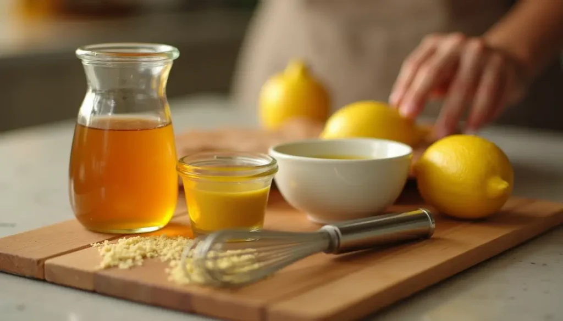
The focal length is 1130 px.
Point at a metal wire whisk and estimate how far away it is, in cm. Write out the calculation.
Pixel: (295, 247)
Edges: (182, 267), (432, 222)
Size in pixels = √((432 - 182)² + (267 - 222)²) = 254 px
Physical size ≈ 17.1 cm
Depth = focal length × physical size / size in pixels = 1130 × 17.1 / 254 = 76.1 cm
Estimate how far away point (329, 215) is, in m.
0.883
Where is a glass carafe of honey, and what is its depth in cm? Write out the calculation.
Pixel: (124, 139)
Edges: (121, 232), (127, 43)
Size in pixels = √((127 - 121)² + (232 - 43)²) = 189 px
Physical size ≈ 14.1 cm
Depth = focal length × physical size / size in pixels = 1130 × 14.1 / 189 = 84.3 cm
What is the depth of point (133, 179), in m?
0.834
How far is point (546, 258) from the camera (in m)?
0.829
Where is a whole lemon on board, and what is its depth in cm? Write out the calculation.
Pixel: (373, 124)
Edges: (328, 119), (428, 131)
Size in pixels = √((428 - 328)² + (131 - 119)²) = 101 px
Physical size ≈ 9.2 cm
Depth = focal length × physical size / size in pixels = 1130 × 9.2 / 101 = 102.9 cm
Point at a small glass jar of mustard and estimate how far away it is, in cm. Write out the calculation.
Pixel: (227, 190)
Edges: (186, 197), (271, 182)
Size in pixels = √((271 - 186)² + (197 - 182)²) = 86 px
Physical size ≈ 6.3 cm
Depth = focal length × physical size / size in pixels = 1130 × 6.3 / 86 = 82.8 cm
